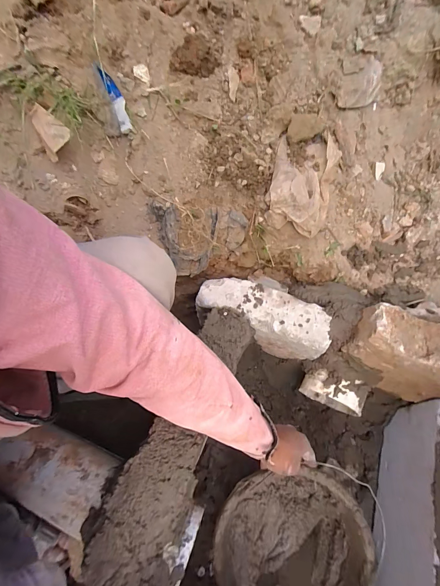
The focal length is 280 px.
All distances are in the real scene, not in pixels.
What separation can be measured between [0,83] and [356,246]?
64.7 cm

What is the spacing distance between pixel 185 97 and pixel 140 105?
7.3 cm

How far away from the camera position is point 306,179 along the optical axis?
0.497 metres

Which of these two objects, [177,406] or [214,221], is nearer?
[177,406]

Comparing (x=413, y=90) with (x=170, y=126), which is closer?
(x=170, y=126)

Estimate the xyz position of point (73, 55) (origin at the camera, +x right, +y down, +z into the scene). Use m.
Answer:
(-0.226, -0.368, 0.439)

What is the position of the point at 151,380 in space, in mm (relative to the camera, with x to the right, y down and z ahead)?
(-68, 86, 279)

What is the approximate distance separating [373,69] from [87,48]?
0.492 metres

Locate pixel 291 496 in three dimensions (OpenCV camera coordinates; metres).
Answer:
(0.129, 0.370, 0.514)

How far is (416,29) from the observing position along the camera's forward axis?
0.506 metres

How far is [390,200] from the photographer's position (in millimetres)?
579

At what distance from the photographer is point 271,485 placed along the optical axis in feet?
1.632

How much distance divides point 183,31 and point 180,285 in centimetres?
43.8

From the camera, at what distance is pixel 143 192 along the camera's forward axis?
1.678 feet

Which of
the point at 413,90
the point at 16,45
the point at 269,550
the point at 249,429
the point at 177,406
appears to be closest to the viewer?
the point at 177,406

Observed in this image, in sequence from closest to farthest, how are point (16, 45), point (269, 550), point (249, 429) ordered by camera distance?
point (249, 429) → point (16, 45) → point (269, 550)

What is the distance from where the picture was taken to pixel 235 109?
487 mm

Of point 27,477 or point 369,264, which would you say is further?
point 369,264

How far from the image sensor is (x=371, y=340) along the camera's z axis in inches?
17.17

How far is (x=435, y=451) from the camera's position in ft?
1.438

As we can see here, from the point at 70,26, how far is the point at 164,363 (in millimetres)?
523

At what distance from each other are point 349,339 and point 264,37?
53.1 cm

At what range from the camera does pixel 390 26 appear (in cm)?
50.7
